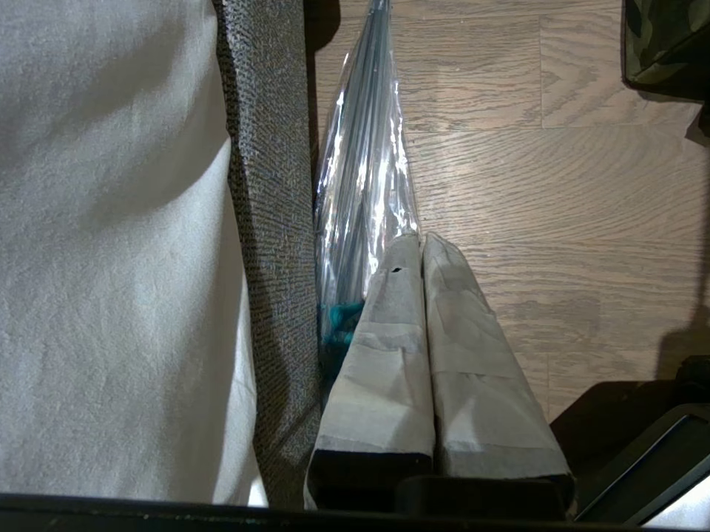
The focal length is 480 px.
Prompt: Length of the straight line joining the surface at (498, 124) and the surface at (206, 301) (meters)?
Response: 0.45 meters

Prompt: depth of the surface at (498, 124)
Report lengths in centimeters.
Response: 55 centimeters

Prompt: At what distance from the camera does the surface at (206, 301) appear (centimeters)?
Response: 19 centimeters

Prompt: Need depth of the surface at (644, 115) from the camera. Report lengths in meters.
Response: 0.53 meters

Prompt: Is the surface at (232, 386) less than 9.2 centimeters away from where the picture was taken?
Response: Nope

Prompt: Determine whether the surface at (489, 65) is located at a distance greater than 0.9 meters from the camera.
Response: Nope

